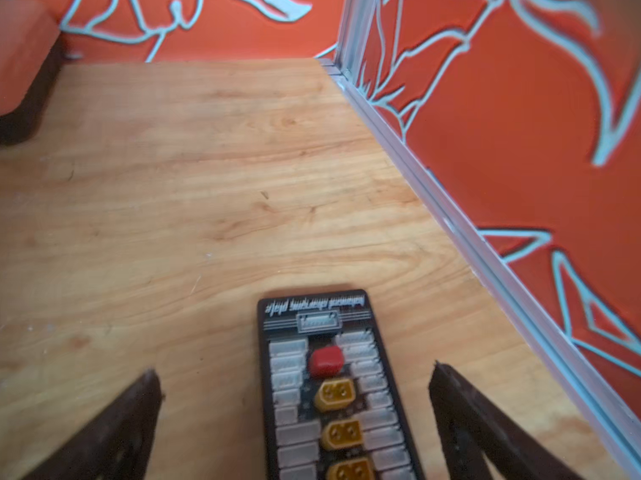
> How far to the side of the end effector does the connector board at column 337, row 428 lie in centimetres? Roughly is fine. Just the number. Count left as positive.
-2
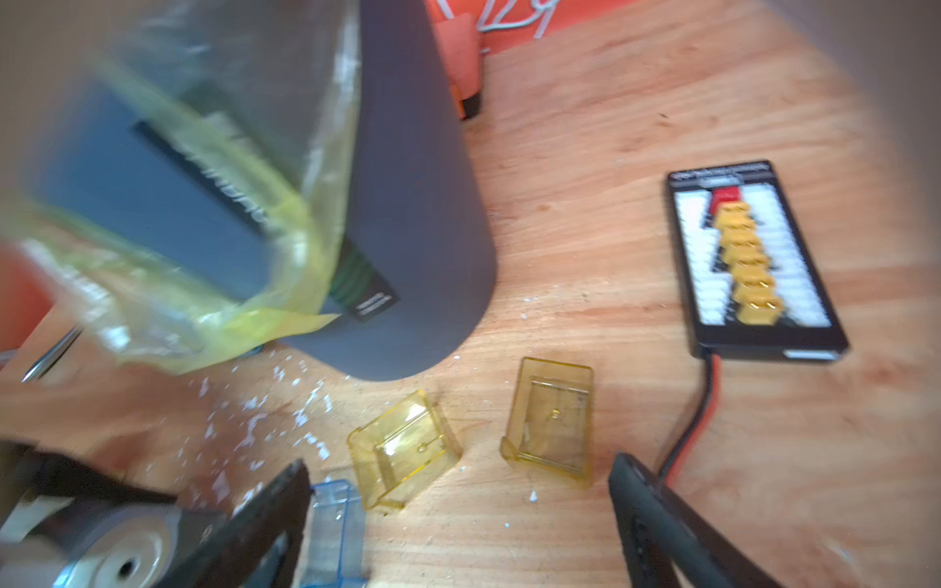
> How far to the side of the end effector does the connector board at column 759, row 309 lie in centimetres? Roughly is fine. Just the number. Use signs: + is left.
-17
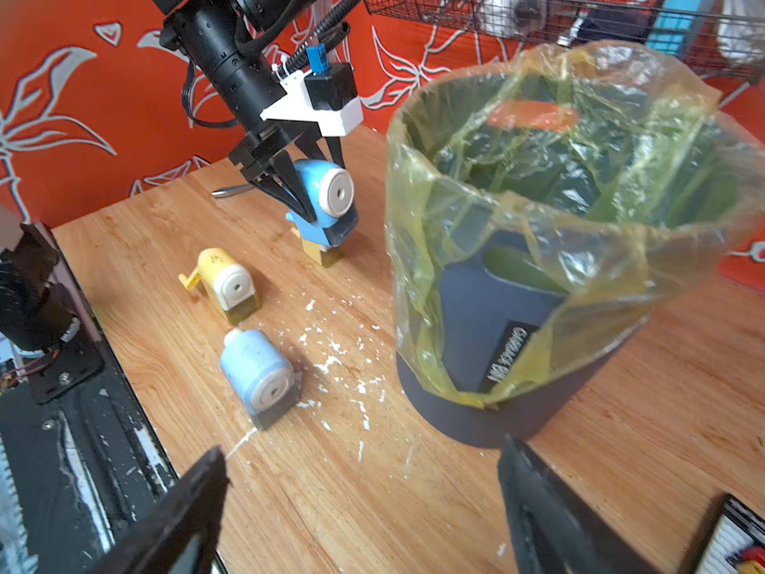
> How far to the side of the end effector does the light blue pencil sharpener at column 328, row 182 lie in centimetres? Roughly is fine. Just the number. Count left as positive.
+4
